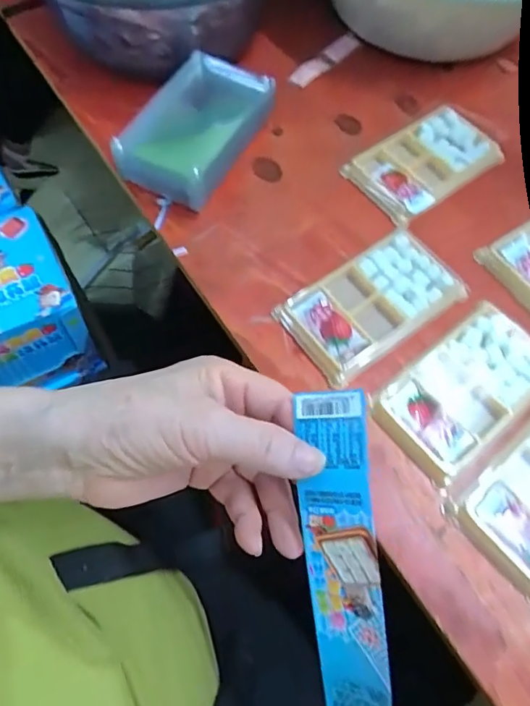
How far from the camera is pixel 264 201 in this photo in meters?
0.419

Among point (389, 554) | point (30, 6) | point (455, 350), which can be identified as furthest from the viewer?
point (30, 6)

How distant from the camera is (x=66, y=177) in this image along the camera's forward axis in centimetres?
120.9

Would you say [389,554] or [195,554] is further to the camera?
[195,554]

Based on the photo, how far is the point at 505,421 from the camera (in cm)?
34.1

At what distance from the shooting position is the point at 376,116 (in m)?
0.480

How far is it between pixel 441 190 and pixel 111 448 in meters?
0.362

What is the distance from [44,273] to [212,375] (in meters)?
0.392

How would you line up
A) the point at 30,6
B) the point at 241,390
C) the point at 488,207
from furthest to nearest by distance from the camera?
the point at 30,6 > the point at 488,207 > the point at 241,390

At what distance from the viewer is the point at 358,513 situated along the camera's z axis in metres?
0.220

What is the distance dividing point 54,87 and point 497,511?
1.735ft

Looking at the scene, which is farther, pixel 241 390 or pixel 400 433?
pixel 400 433

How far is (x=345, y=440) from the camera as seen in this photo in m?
0.227

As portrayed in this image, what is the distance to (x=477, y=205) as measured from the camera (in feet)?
1.484

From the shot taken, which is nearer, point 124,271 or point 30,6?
point 30,6

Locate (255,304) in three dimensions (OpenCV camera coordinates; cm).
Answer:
(-0.7, -3.9, 38.5)

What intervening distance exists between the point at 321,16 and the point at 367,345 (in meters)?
0.392

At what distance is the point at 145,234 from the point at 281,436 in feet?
2.992

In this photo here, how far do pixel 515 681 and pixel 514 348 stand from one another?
216mm

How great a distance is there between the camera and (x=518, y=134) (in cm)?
48.0

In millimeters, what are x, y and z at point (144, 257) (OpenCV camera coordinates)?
(-255, -203, 1028)

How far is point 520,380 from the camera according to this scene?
0.356m

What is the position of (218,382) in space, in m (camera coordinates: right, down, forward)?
(-0.023, 0.015, 0.244)
